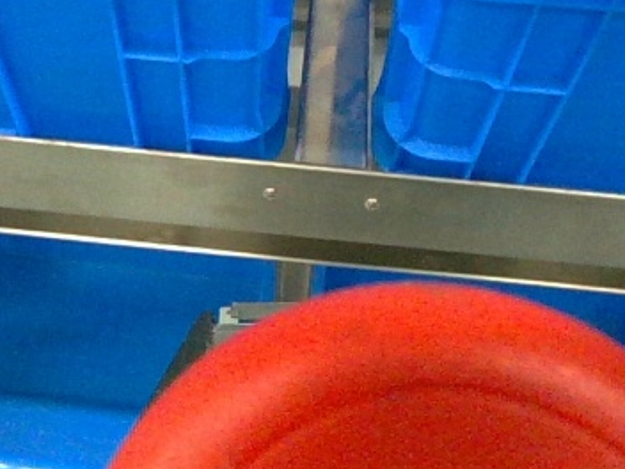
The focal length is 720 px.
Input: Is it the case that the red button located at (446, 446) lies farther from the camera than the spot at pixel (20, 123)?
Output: no
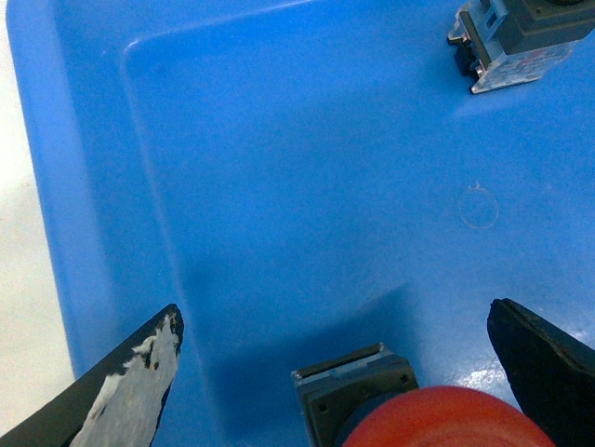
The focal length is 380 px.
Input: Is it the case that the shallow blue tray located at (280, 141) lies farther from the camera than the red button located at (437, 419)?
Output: yes
